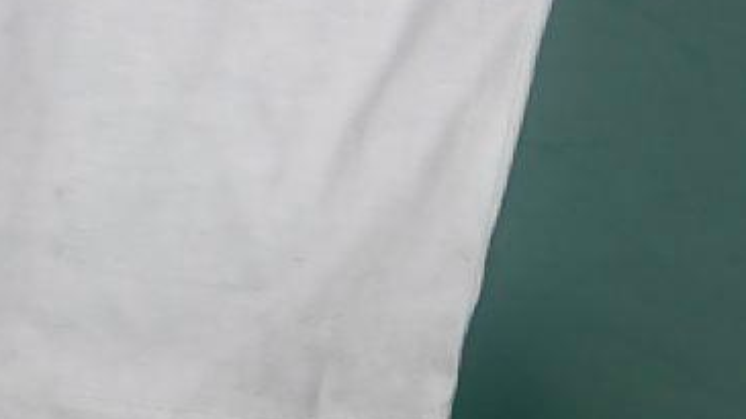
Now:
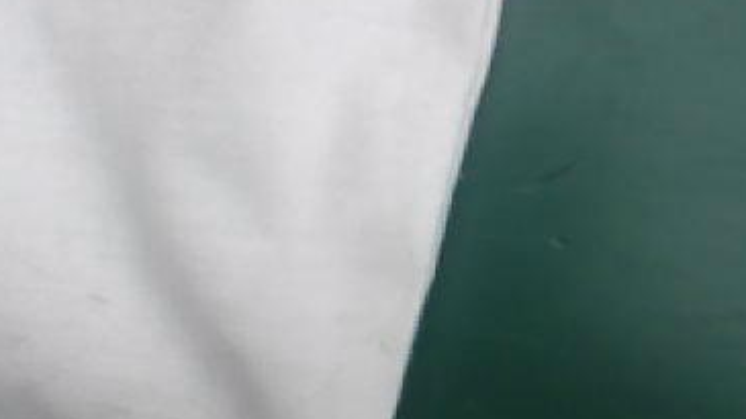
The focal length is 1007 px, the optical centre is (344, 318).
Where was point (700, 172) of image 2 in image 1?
out of view
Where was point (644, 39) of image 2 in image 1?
[542, 379]
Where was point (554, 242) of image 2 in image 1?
out of view
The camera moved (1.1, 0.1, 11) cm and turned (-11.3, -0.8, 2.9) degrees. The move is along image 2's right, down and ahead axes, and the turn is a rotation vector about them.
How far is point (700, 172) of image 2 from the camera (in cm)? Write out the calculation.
Match in image 1: out of view, so can't triangulate
Depth by eye ≈ 14.1 cm
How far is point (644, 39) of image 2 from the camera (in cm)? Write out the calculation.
Match in image 1: (542, 379)
Lens distortion: small
Corrected for the turn = (542, 379) rotated by (11.3, 0.8, -2.9) degrees = (556, 169)
Parallax in y = 169 - 39 = 130 px
Pixels from centre = 169 - 318 = -149 px
Depth = (focal length × move down - pixels from centre × move ahead) / parallax = (1007 × 0.1 - (-149) × 11) / 130 = (100.7 - (-1639)) / 130 = 1739.7 / 130 = 13.4 cm
